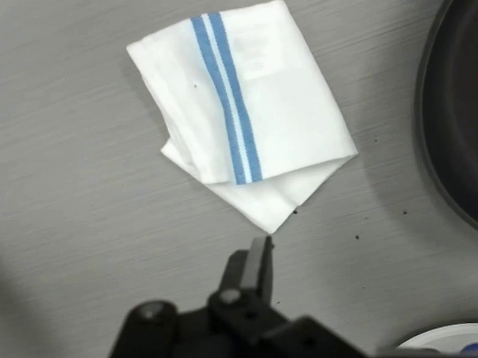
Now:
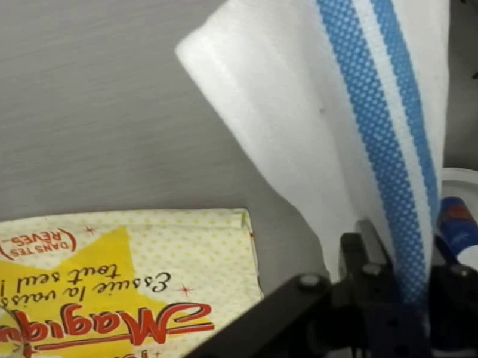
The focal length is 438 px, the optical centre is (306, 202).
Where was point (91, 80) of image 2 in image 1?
[150, 268]
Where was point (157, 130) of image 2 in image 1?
[205, 300]
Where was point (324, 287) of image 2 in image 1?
on the gripper
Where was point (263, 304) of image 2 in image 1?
on the gripper
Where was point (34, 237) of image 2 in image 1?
out of view
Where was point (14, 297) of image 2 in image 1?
out of view
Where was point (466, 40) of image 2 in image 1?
[467, 221]
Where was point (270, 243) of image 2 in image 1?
out of view
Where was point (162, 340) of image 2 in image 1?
out of view
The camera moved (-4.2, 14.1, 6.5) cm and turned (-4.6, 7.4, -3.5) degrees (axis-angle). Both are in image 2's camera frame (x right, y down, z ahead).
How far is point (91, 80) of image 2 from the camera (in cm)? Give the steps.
Same point in image 1: (150, 268)
Lens distortion: small
Corrected for the turn = (150, 268) rotated by (4.6, -7.4, 3.5) degrees = (81, 223)
Disparity in y = 223 − 80 = 143 px
Pixels from centre = 223 − 202 = 21 px
Depth = (focal length × move down − pixels from centre × move ahead) ÷ disparity = (438 × 14.1 − 21 × 6.5) ÷ 143 = (6175.8 − 136.5) ÷ 143 = 6039.3 ÷ 143 = 42.2 cm
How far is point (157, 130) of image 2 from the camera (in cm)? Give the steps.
Same point in image 1: (205, 300)
Lens distortion: small
Corrected for the turn = (205, 300) rotated by (4.6, -7.4, 3.5) degrees = (140, 259)
Disparity in y = 259 − 130 = 129 px
Pixels from centre = 259 − 202 = 57 px
Depth = (focal length × move down − pixels from centre × move ahead) ÷ disparity = (438 × 14.1 − 57 × 6.5) ÷ 129 = (6175.8 − 370.5) ÷ 129 = 5805.3 ÷ 129 = 45.0 cm
